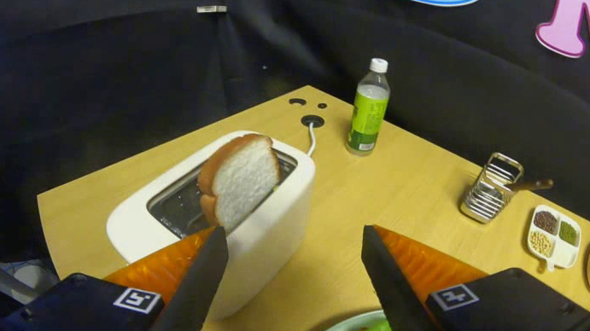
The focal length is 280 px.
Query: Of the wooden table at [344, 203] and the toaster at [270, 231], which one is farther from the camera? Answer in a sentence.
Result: The wooden table is more distant.
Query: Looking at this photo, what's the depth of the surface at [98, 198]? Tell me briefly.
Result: Depth: 0.430 m.
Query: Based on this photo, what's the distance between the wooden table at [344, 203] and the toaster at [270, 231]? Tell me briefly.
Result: About 0.257 m.
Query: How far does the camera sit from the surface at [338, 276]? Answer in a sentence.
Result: It's about 0.359 m away.
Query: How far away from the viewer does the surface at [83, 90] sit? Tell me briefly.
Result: 0.588 m or so.
